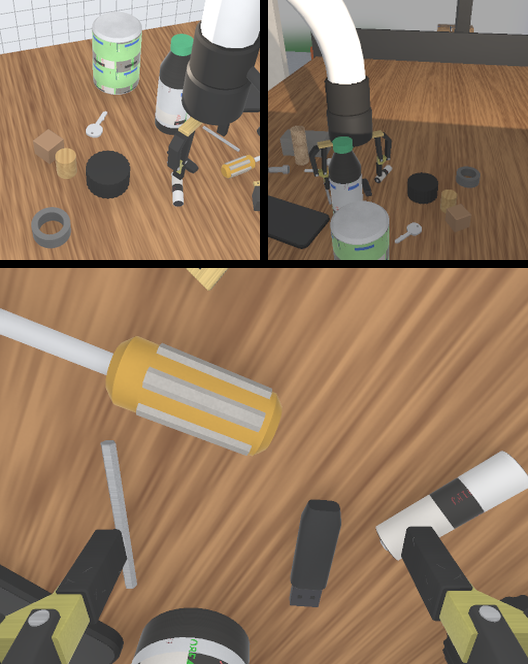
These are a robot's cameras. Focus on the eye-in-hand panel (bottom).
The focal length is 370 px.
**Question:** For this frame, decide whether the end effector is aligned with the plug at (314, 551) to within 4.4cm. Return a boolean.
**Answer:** True

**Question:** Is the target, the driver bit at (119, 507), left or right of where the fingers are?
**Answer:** Pretty sure it's left.

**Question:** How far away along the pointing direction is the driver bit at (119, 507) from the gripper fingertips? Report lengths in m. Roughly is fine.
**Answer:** It's 0.01m.

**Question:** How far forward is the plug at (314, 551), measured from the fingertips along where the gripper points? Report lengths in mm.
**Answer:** About 6mm.

